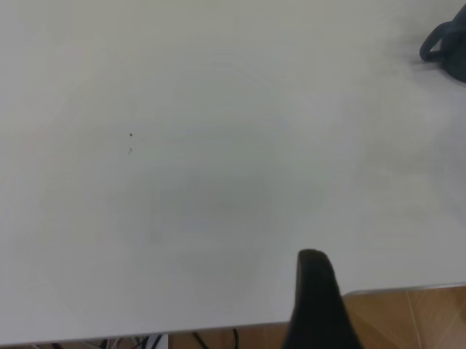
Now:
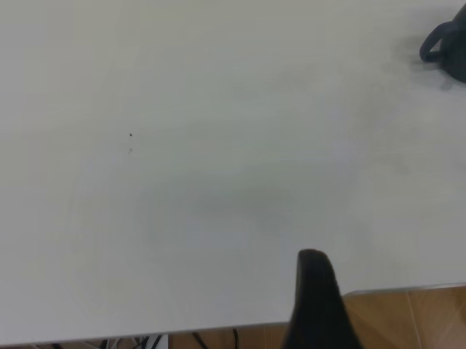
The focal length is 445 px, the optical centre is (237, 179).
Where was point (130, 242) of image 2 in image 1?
[131, 242]
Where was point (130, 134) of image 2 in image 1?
[131, 134]
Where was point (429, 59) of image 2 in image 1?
[429, 58]
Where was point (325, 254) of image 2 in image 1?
[325, 254]
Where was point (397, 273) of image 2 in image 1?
[398, 272]
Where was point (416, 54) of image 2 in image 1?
[416, 54]
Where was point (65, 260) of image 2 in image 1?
[66, 260]
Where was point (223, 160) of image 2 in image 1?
[223, 160]
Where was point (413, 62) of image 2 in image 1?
[413, 62]
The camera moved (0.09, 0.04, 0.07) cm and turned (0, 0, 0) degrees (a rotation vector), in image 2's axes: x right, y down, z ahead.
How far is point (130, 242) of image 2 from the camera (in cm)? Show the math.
Match in image 1: (131, 242)
Lens distortion: small
Corrected for the turn = (131, 242) rotated by (0, 0, 0) degrees = (131, 242)
Shift in x = 131 − 130 = 1 px, too small to triangulate
Depth ≈ 49.0 cm
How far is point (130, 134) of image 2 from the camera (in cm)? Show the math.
Match in image 1: (131, 134)
Lens distortion: small
Corrected for the turn = (131, 134) rotated by (0, 0, 0) degrees = (131, 134)
Shift in x = 131 − 130 = 1 px, too small to triangulate
Depth ≈ 54.9 cm
